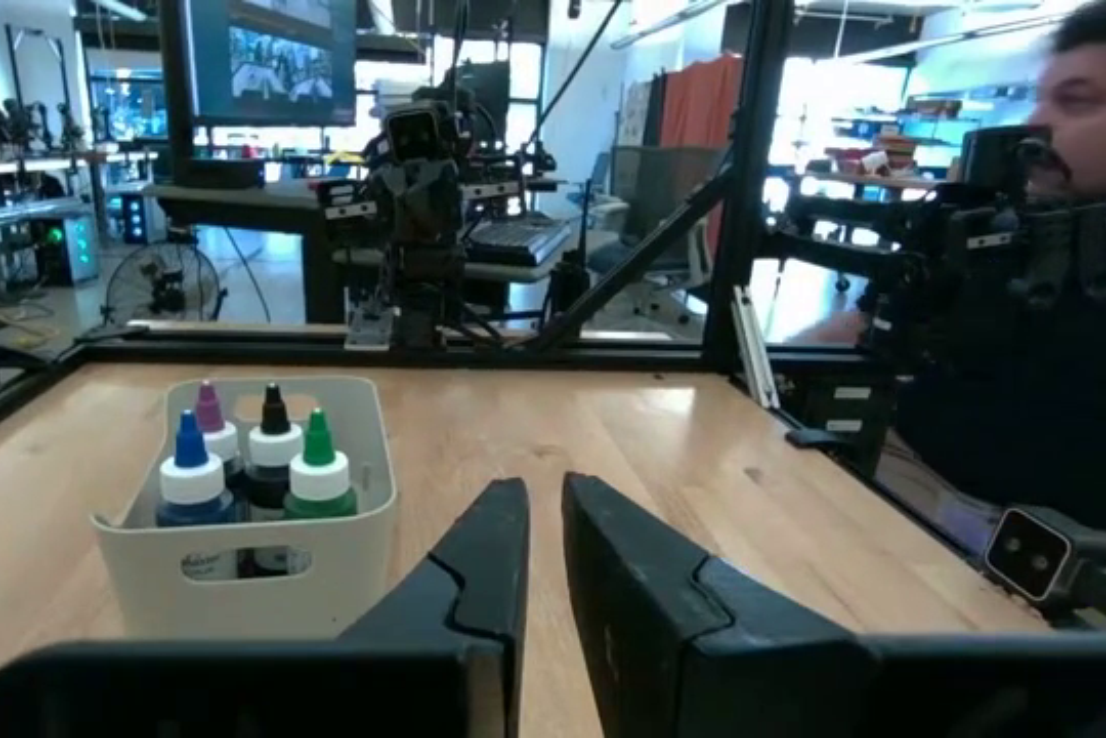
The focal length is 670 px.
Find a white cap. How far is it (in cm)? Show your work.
Position in the image: (318, 482)
Opposite edges: (292, 478), (349, 475)
Size in the image = √((349 - 292)² + (478 - 475)²) = 57 px
Actual size ≈ 2.6 cm
Depth = focal length · actual size / size in the image = 670 · 2.6 / 57 = 30.6 cm
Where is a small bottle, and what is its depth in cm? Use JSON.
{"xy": [195, 503], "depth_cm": 29.7}
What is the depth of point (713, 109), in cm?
365.1
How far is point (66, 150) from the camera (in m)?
4.09
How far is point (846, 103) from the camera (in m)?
4.38
